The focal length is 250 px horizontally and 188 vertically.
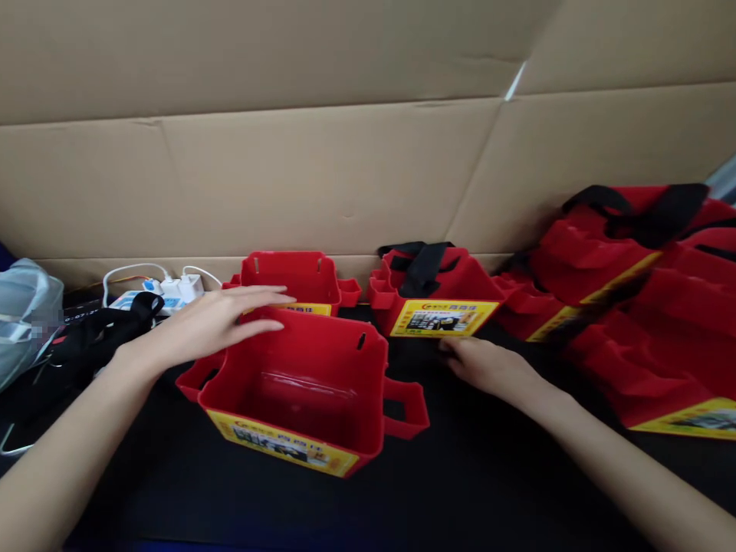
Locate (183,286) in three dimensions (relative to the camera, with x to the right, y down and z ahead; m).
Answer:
(-0.323, 0.026, 0.366)

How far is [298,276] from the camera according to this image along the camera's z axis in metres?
0.41

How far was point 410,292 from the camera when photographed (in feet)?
1.38

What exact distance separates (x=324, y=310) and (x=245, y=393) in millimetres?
177

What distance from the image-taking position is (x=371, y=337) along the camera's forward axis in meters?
0.26

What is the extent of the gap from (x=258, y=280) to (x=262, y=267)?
3.1cm

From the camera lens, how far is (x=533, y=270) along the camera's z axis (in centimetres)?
47.8

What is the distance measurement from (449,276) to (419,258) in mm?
97

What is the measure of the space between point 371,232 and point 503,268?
24.2 cm

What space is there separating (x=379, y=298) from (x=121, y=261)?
1.544 feet

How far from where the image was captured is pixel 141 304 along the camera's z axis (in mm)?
329

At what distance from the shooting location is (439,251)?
44.4 cm

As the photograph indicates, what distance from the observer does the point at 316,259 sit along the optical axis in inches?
15.71

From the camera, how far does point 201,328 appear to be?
6.51 inches

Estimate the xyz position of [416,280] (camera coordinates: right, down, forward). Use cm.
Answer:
(7.1, 0.9, 43.6)

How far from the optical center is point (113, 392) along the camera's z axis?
0.13m

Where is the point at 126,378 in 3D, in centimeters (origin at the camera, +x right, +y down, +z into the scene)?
(-16.9, 10.0, 13.5)
